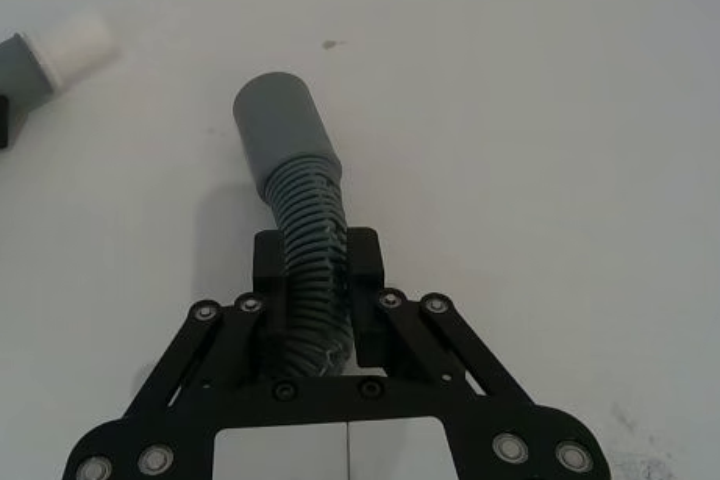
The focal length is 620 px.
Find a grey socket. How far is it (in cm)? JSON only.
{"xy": [274, 121], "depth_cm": 18.8}
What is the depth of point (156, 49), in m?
0.24
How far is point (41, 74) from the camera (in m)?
0.22
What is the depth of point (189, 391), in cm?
12.9
